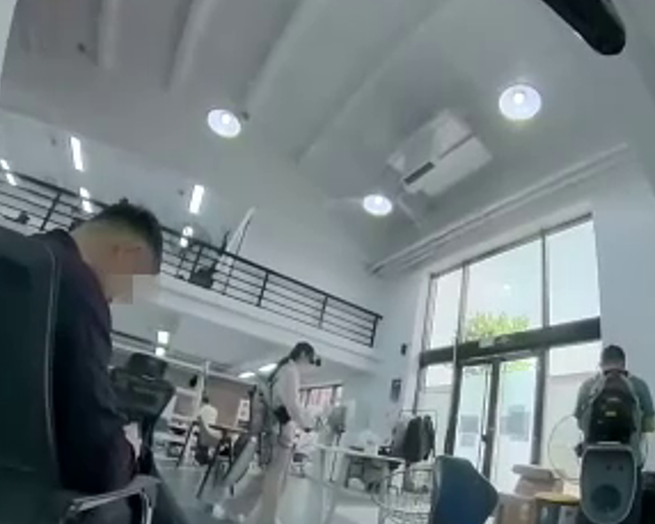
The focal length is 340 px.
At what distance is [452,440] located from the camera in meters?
4.970

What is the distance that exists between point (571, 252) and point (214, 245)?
6.277m

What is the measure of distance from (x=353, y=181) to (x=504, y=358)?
4.435 m

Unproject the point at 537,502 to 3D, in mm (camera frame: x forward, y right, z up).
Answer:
(2492, 2096, -2370)

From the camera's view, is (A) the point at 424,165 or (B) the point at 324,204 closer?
(A) the point at 424,165

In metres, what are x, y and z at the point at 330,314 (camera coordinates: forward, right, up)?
(7.217, 0.057, -1.077)

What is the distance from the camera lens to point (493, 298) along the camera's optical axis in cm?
563.8

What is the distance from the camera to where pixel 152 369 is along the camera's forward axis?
2568mm

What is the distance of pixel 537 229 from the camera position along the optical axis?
210.68 inches

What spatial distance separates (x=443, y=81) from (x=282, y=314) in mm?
4793

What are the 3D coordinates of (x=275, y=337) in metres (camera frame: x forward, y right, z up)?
(6.517, -0.995, -1.387)

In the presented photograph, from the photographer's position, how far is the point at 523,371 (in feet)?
14.591

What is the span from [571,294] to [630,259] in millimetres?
1045

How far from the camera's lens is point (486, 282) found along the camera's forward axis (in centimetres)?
597.8

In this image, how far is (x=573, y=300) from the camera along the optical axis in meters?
4.200

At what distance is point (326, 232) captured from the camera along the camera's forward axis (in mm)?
7686

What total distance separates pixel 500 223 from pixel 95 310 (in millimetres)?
6325

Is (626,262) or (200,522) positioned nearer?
(200,522)

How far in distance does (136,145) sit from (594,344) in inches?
319.63

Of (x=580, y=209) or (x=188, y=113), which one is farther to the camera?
(x=188, y=113)

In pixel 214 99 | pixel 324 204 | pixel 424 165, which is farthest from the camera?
pixel 324 204

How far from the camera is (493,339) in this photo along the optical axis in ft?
16.890

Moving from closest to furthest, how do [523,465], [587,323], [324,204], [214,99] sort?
[523,465] < [587,323] < [214,99] < [324,204]
